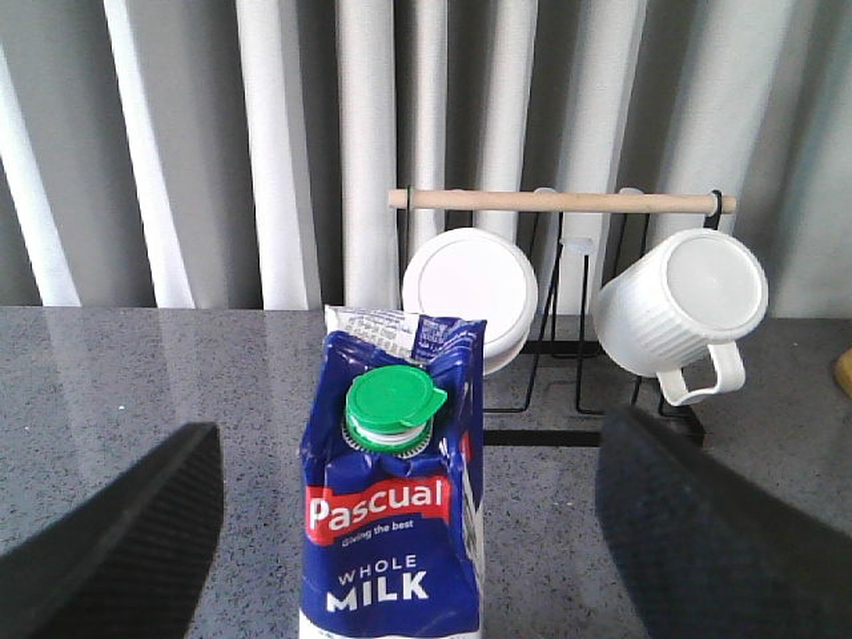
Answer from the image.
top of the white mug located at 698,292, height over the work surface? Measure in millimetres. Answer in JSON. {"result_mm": 167}
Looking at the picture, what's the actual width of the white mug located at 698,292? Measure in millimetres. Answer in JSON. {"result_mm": 110}
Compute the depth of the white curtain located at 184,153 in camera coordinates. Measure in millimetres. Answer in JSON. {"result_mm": 583}
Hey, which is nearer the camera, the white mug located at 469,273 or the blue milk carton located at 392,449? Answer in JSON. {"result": "blue milk carton"}
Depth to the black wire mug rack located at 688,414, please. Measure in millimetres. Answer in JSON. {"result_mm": 509}
